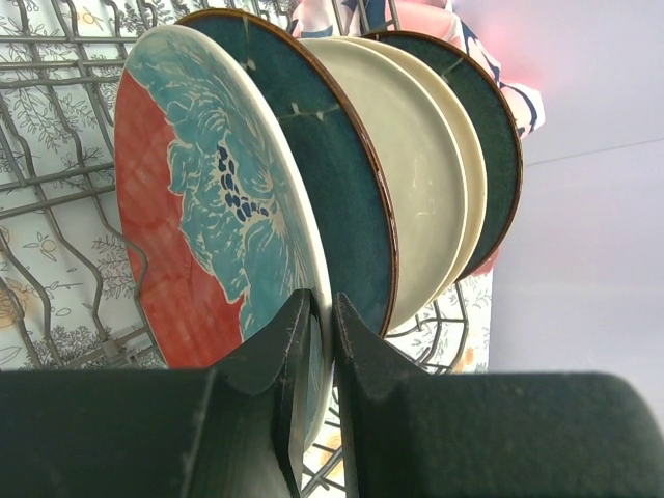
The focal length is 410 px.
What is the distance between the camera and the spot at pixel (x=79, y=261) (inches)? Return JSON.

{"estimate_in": 10.6}

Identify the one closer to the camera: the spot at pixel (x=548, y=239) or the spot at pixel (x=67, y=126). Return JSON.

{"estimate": "spot at pixel (x=67, y=126)"}

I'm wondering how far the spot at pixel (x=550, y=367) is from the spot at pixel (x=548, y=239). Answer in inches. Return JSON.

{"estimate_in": 8.8}

